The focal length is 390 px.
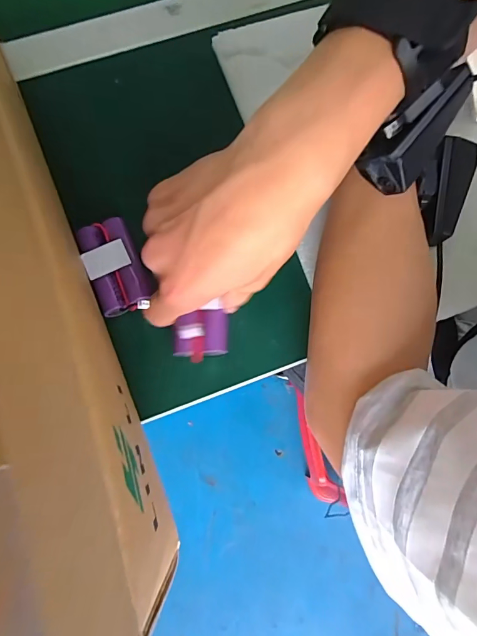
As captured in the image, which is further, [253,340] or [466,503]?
[253,340]

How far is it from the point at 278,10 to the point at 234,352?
305 millimetres

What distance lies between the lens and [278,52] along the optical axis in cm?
32.0

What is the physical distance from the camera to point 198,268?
0.635 feet

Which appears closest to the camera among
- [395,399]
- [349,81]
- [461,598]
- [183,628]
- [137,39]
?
[461,598]

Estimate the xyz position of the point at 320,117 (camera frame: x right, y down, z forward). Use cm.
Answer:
(3.5, -8.6, 16.8)

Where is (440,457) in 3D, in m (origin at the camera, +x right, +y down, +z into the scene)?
(0.081, 0.056, 0.156)

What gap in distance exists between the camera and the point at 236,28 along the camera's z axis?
0.323 m

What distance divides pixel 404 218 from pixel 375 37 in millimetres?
97

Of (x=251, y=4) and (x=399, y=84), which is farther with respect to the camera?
(x=251, y=4)

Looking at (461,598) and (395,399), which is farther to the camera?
(395,399)

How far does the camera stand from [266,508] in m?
0.960

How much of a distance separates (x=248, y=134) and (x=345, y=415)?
0.150m

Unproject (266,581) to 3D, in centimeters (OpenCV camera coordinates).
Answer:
(6.6, 61.2, 90.6)

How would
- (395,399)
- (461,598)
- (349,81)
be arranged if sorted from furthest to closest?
(395,399), (349,81), (461,598)

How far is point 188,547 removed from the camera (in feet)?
2.935

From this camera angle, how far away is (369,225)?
0.232 meters

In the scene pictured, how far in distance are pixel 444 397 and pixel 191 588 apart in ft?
3.053

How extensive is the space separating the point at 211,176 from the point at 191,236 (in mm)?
30

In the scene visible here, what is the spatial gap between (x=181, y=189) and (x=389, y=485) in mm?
170

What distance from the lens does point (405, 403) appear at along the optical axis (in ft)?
0.616

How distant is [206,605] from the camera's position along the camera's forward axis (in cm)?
87.7

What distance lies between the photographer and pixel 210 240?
0.621 feet
